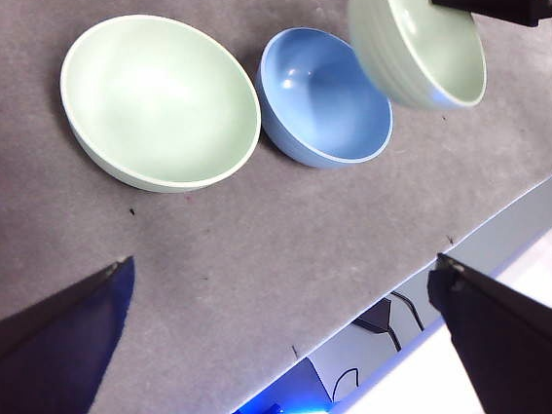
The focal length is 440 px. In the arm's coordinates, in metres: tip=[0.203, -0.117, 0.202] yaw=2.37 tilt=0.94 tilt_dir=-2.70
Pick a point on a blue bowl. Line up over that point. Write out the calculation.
Blue bowl: pixel (326, 96)
Where the gripper would land: (155, 354)
Offset right in the picture ≈ 0.131 m
Offset up in the picture ≈ 0.246 m
Picture right, in the arm's axes = (cos(yaw), sin(yaw)) = (cos(2.37), sin(2.37)) = (-0.717, 0.697)
Picture up, in the arm's axes = (-sin(yaw), cos(yaw)) = (-0.697, -0.717)
Move = offset right × picture right + offset up × picture up = 0.131 × (-0.717, 0.697) + 0.246 × (-0.697, -0.717) = (-0.265, -0.085) m
New position = tip + move = (0.203, -0.117) + (-0.265, -0.085) = (-0.062, -0.202) m
Distance to move = √((-0.265)² + (-0.085)²) = 0.278 m
Lined up to begin with (within 0.02 m)? 0.278 ≥ 0.02, so no
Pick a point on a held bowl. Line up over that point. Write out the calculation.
Held bowl: pixel (414, 28)
Where the gripper would land: (155, 354)
Offset right in the picture ≈ 0.169 m
Offset up in the picture ≈ 0.268 m
Picture right, in the arm's axes = (cos(yaw), sin(yaw)) = (cos(2.37), sin(2.37)) = (-0.717, 0.697)
Picture up, in the arm's axes = (-sin(yaw), cos(yaw)) = (-0.697, -0.717)
Move = offset right × picture right + offset up × picture up = 0.169 × (-0.717, 0.697) + 0.268 × (-0.697, -0.717) = (-0.308, -0.074) m
New position = tip + move = (0.203, -0.117) + (-0.308, -0.074) = (-0.105, -0.191) m
Distance to move = √((-0.308)² + (-0.074)²) = 0.317 m
Lined up to begin with (within 0.02 m)? 0.317 ≥ 0.02, so no
